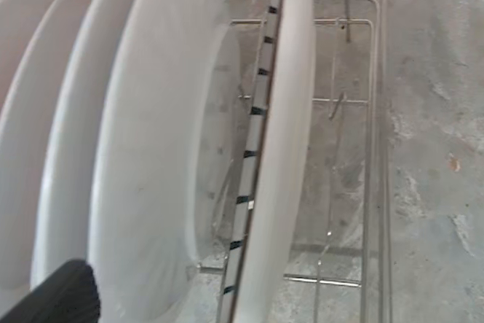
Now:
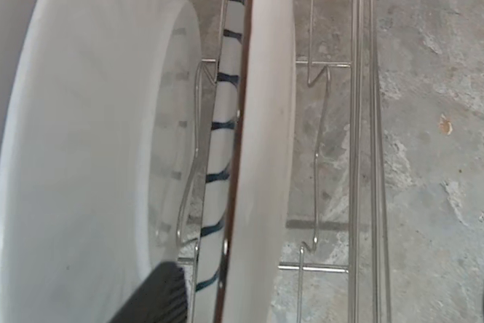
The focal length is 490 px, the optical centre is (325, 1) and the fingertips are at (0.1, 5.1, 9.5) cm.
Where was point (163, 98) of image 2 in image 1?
[207, 123]
